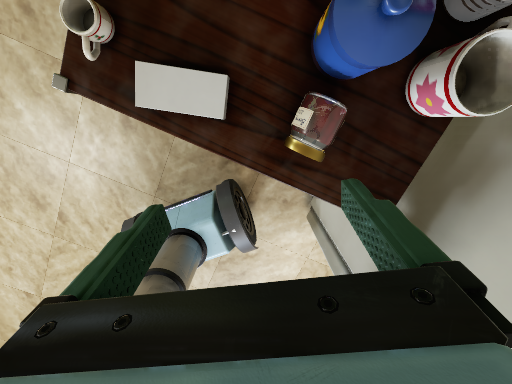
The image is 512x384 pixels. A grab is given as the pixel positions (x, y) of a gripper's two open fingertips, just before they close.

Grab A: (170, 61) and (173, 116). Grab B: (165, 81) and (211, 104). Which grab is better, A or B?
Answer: A

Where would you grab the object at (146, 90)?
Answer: [[183, 118], [186, 63]]

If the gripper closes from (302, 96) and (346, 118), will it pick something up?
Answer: Yes

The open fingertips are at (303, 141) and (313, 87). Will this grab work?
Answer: No

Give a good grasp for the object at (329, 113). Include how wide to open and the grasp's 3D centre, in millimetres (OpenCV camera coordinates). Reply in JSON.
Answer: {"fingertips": [[294, 106], [342, 131]], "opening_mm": 90, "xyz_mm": [102, -120, 394]}

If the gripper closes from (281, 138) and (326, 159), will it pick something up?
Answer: Yes

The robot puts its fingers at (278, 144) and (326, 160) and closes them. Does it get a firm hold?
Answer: Yes

